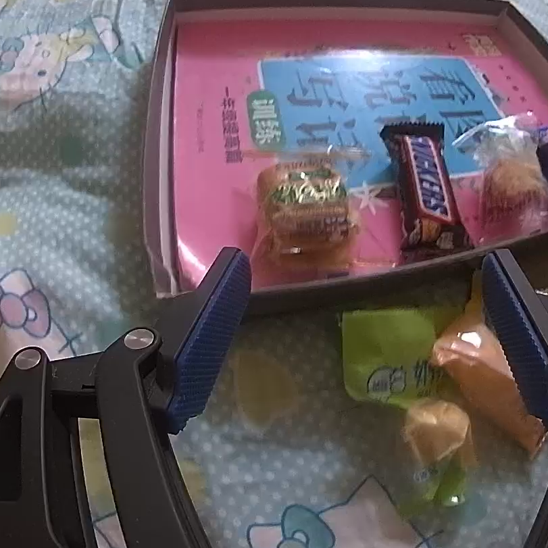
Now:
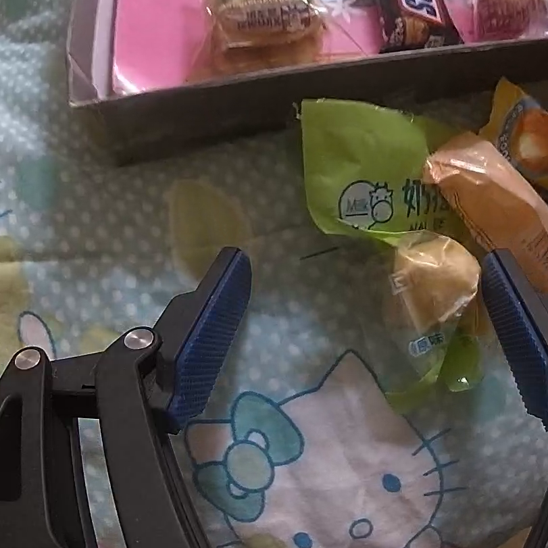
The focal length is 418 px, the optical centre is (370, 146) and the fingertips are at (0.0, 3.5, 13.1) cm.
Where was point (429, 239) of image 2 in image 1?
[432, 403]
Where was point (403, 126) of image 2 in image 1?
[416, 321]
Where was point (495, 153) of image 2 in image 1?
[487, 334]
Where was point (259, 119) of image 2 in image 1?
[304, 307]
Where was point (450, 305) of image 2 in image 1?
[445, 449]
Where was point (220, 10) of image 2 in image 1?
[274, 217]
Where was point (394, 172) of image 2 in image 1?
[409, 358]
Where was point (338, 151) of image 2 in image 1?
[368, 347]
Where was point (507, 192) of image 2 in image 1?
[493, 370]
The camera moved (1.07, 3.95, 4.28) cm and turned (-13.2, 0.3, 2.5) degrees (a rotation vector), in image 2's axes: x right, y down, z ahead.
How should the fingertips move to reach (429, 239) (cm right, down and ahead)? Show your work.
Match in image 1: (432, 403)
Lens distortion: too large to triangulate
Depth by eye: about 12.3 cm
Right of the camera = (x - centre x) * depth / focal length = (429 - 370) * 12.3 / 418 = 1.7 cm
Down from the camera = (y - centre y) * depth / focal length = (239 - 146) * 12.3 / 418 = 2.7 cm
From the fingertips = (right, down, depth) - fingertips = (1.7, 2.7, 12.3) - (0.0, 3.5, 13.1) = (1.7, -0.8, -0.8) cm
Between the fingers? yes
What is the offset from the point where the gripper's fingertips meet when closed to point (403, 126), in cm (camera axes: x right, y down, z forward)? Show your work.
Match in image 1: (416, 321)
Lens distortion: too large to triangulate
Depth by eye: about 13.2 cm
Right of the camera = (x - centre x) * depth / focal length = (403 - 370) * 13.2 / 418 = 1.0 cm
Down from the camera = (y - centre y) * depth / focal length = (126 - 146) * 13.2 / 418 = -0.6 cm
From the fingertips = (right, down, depth) - fingertips = (1.0, -0.6, 13.2) - (0.0, 3.5, 13.1) = (1.0, -4.1, 0.1) cm
Between the fingers? no
